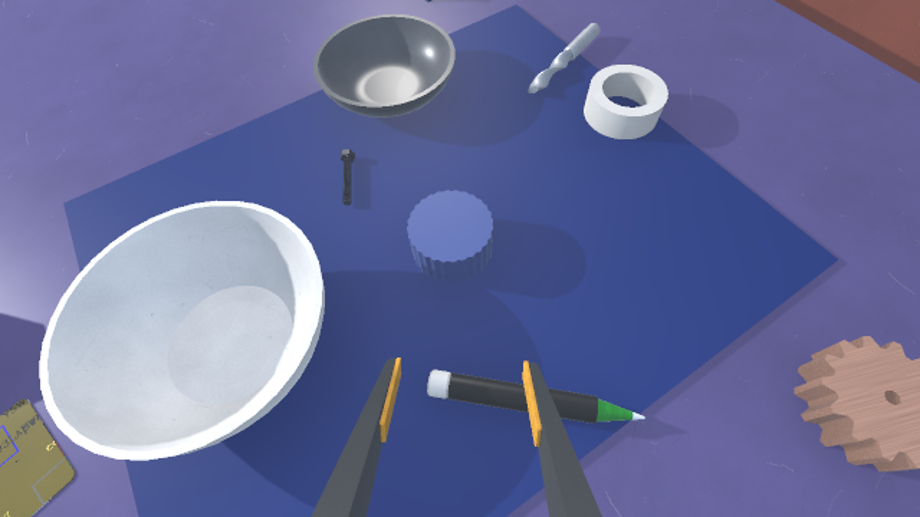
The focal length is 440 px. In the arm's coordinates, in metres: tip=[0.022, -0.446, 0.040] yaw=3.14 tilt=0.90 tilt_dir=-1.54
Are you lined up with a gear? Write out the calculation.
Gear: at (866, 402)
Spot straight below the gripper: (468, 418)
Offset right in the image ≈ 0.164 m
Offset up in the image ≈ 0.007 m
Image right, in the arm's axes = (cos(yaw), sin(yaw)) = (cos(3.14), sin(3.14)) = (-1.000, 0.002)
Image up, in the arm's axes = (-sin(yaw), cos(yaw)) = (-0.002, -1.000)
Move = offset right × image right + offset up × image up = 0.164 × (-1.000, 0.002) + 0.007 × (-0.002, -1.000) = (-0.164, -0.007) m
Goal = tip + move = (0.022, -0.446) + (-0.164, -0.007) = (-0.142, -0.453) m
Distance to move = √((-0.164)² + (-0.007)²) = 0.164 m
Lined up (within 0.02 m)? 0.164 ≥ 0.02, so no
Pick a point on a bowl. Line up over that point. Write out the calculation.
Bowl: at (183, 331)
Spot straight below the gripper: (468, 418)
Offset right in the image ≈ -0.145 m
Offset up in the image ≈ 0.039 m
Image right, in the arm's axes = (cos(yaw), sin(yaw)) = (cos(3.14), sin(3.14)) = (-1.000, 0.002)
Image up, in the arm's axes = (-sin(yaw), cos(yaw)) = (-0.002, -1.000)
Move = offset right × image right + offset up × image up = -0.145 × (-1.000, 0.002) + 0.039 × (-0.002, -1.000) = (0.145, -0.039) m
Goal = tip + move = (0.022, -0.446) + (0.145, -0.039) = (0.167, -0.485) m
Distance to move = √(0.145² + (-0.039)²) = 0.150 m
Lined up before moving (within 0.02 m)? 0.150 ≥ 0.02, so no
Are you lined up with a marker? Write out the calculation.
Marker: at (516, 398)
Spot straight below the gripper: (468, 418)
Offset right in the image ≈ 0.021 m
Offset up in the image ≈ 0.007 m
Image right, in the arm's axes = (cos(yaw), sin(yaw)) = (cos(3.14), sin(3.14)) = (-1.000, 0.002)
Image up, in the arm's axes = (-sin(yaw), cos(yaw)) = (-0.002, -1.000)
Move = offset right × image right + offset up × image up = 0.021 × (-1.000, 0.002) + 0.007 × (-0.002, -1.000) = (-0.021, -0.007) m
Goal = tip + move = (0.022, -0.446) + (-0.021, -0.007) = (0.001, -0.453) m
Distance to move = √((-0.021)² + (-0.007)²) = 0.022 m
Lined up (within 0.02 m)? 0.022 ≥ 0.02, so no
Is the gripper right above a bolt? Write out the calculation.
Bolt: at (348, 161)
Spot straight below the gripper: (468, 418)
Offset right in the image ≈ -0.076 m
Offset up in the image ≈ 0.149 m
Image right, in the arm's axes = (cos(yaw), sin(yaw)) = (cos(3.14), sin(3.14)) = (-1.000, 0.002)
Image up, in the arm's axes = (-sin(yaw), cos(yaw)) = (-0.002, -1.000)
Move = offset right × image right + offset up × image up = -0.076 × (-1.000, 0.002) + 0.149 × (-0.002, -1.000) = (0.076, -0.149) m
Goal = tip + move = (0.022, -0.446) + (0.076, -0.149) = (0.098, -0.595) m
Distance to move = √(0.076² + (-0.149)²) = 0.167 m
Lined up (within 0.02 m)? 0.167 ≥ 0.02, so no
